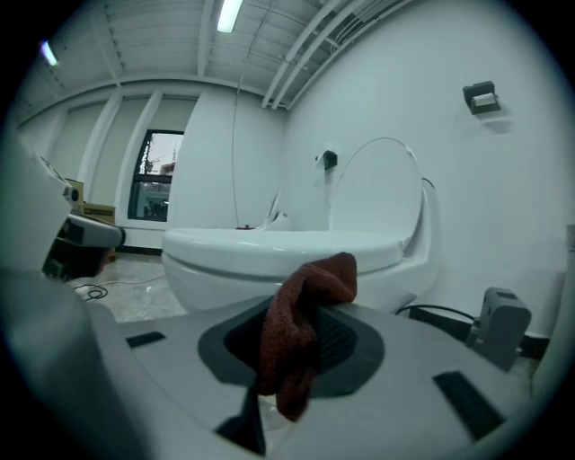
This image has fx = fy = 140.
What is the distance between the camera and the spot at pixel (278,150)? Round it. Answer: That's 7 feet.
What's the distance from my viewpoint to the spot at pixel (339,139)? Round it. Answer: Depth: 3 feet.
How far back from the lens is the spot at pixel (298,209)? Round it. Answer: Close to 5 feet.
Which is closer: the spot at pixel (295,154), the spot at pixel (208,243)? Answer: That's the spot at pixel (208,243).
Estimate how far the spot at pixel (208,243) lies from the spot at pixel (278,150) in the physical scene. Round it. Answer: Approximately 7 feet.
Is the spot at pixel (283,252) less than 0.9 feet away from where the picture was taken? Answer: yep
